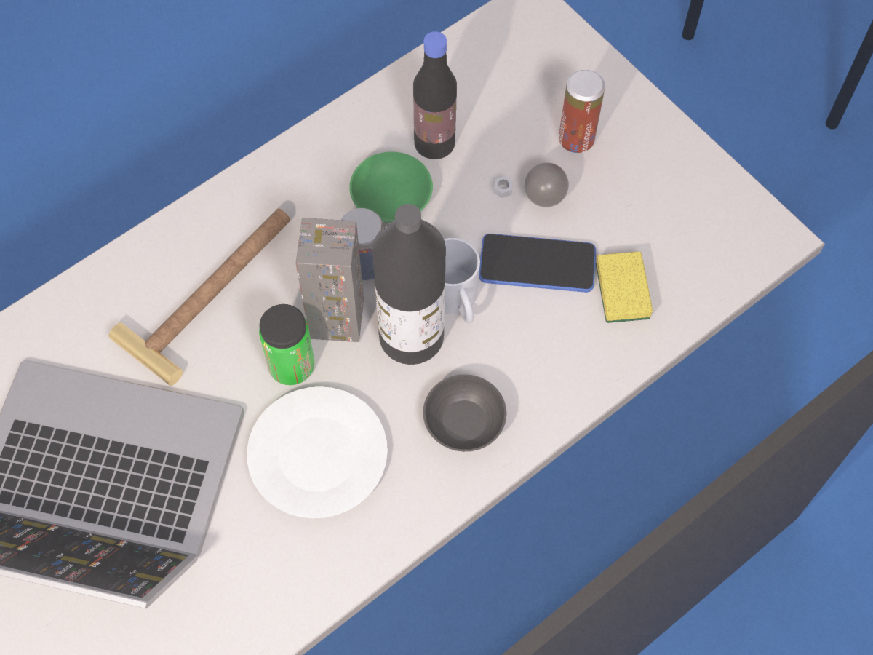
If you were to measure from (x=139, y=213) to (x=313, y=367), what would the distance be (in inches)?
45.06

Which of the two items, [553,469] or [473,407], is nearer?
[473,407]

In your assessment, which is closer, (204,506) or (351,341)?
(204,506)

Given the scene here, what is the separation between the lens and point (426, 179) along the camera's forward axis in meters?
1.863

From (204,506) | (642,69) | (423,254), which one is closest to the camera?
(423,254)

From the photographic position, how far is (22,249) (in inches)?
106.81

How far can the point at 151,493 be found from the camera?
1.661m

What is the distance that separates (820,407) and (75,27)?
81.35 inches

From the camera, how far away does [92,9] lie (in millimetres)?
2994

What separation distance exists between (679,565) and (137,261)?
33.21 inches

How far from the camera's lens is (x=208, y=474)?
1.674 m

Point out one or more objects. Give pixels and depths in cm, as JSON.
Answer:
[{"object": "bottle", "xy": [409, 287], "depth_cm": 156.1}, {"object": "can", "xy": [581, 110], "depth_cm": 181.3}]

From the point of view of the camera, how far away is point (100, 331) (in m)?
1.777

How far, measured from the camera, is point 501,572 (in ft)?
7.918

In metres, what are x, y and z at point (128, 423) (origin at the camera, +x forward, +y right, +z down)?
(1.704, -0.400, 0.124)

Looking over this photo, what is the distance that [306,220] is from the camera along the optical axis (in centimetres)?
161.3

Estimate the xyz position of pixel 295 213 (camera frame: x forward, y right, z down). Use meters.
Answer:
(1.861, -0.201, -0.161)

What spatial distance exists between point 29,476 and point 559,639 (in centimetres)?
70.5
